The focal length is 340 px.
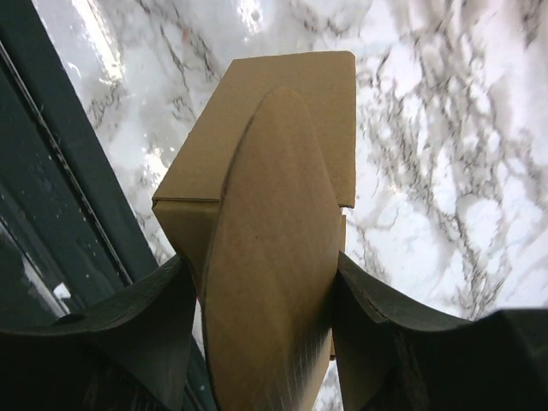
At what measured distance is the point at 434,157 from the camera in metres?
0.322

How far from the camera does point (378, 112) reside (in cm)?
29.5

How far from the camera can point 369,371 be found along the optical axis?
0.250 ft

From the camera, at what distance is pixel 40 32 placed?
0.758 feet

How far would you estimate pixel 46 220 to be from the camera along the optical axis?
10.97 inches

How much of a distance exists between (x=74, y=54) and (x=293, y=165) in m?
0.237

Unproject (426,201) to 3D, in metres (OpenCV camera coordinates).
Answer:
(0.153, -0.006, 0.340)

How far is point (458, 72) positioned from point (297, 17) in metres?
0.152

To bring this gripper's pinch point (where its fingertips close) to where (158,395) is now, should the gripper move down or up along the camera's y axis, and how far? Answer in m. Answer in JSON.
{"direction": "down", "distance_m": 0.032}

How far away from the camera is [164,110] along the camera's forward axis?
0.865 ft

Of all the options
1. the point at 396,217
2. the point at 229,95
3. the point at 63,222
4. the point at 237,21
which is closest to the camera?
the point at 229,95

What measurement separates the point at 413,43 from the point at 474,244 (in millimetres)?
229

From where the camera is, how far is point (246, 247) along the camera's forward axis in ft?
0.244

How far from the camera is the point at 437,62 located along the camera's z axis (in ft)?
0.944

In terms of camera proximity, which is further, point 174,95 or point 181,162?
point 174,95

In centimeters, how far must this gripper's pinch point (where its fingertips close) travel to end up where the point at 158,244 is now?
18.7

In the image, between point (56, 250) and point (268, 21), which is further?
point (56, 250)

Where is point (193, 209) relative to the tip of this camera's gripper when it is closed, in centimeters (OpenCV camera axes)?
(-2.0, -1.9, -4.5)

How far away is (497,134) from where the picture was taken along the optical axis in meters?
0.325

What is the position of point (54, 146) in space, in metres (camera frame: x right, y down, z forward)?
(-0.173, -0.047, 0.259)

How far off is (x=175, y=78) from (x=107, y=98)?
0.053 metres

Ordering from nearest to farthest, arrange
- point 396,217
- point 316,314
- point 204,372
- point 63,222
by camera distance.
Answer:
point 316,314
point 63,222
point 396,217
point 204,372

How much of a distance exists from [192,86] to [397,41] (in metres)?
0.172

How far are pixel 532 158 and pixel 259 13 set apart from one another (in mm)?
307

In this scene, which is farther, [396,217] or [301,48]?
[396,217]

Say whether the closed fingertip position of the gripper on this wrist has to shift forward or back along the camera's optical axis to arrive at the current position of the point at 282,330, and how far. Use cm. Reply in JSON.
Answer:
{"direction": "back", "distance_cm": 6.0}

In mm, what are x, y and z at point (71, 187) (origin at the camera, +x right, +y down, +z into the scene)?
(-168, -17, 273)
